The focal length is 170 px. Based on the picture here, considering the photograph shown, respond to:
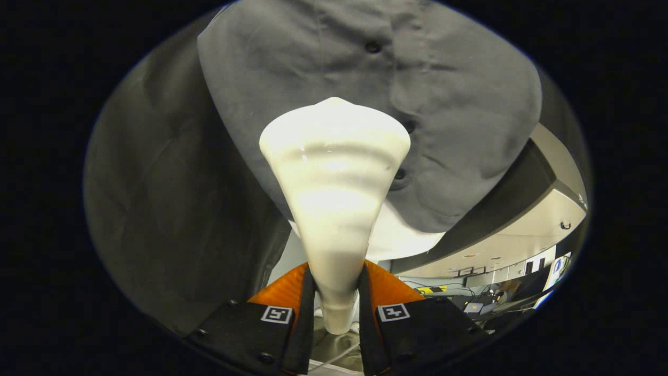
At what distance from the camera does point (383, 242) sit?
0.36 m

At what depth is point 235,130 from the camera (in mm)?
218

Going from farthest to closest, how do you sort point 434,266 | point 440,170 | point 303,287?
1. point 434,266
2. point 440,170
3. point 303,287

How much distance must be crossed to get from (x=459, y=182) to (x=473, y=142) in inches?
2.72

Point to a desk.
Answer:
[487,301]

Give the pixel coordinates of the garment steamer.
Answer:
(334, 170)

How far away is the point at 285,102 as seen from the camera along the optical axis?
0.18 metres

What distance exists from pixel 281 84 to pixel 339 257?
0.20 meters

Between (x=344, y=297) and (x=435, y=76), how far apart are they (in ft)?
0.80

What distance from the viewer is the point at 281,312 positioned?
0.06 meters

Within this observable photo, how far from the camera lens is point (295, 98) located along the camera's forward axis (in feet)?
0.56

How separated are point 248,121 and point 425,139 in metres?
0.23

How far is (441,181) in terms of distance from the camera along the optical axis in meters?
0.20

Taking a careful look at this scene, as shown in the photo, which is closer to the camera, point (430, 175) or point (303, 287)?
point (303, 287)

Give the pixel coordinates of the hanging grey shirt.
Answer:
(320, 53)

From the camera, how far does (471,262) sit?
0.41m

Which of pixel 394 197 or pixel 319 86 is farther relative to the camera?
pixel 394 197

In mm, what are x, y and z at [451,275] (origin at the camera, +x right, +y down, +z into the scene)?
(670, 561, 704)

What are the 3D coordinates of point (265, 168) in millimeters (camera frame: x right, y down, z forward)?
(-108, -36, 261)

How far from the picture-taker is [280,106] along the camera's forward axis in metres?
0.18
